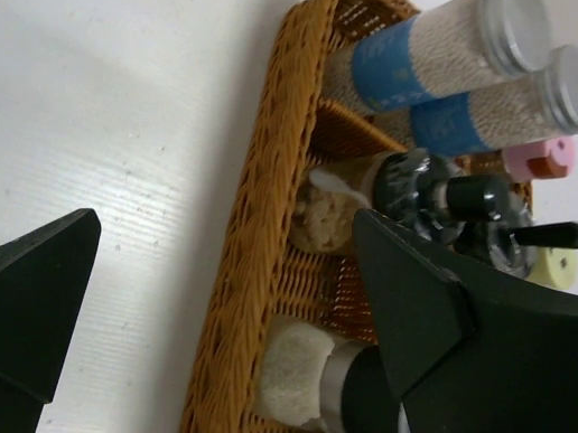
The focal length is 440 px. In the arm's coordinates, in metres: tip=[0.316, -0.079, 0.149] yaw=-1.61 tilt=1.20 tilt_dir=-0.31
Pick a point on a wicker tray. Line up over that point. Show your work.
Wicker tray: at (267, 279)
Spot straight below the gripper: (104, 242)
Offset right in the picture: about 0.071 m
Offset up in the picture: about -0.020 m
Picture right, in the arm's axes = (cos(yaw), sin(yaw)) = (cos(-1.61), sin(-1.61)) = (-0.039, -0.999)
Picture up, in the arm's axes = (-sin(yaw), cos(yaw)) = (0.999, -0.039)
Move = offset right * picture right + offset up * picture up = 0.071 * (-0.039, -0.999) + (-0.020) * (0.999, -0.039) = (-0.023, -0.070) m
New position = tip + move = (0.316, -0.079) + (-0.023, -0.070) = (0.293, -0.149) m
Distance to move = sqrt((-0.023)^2 + (-0.070)^2) = 0.074 m
Lined up already (within 0.02 m)? 0.074 >= 0.02, so no
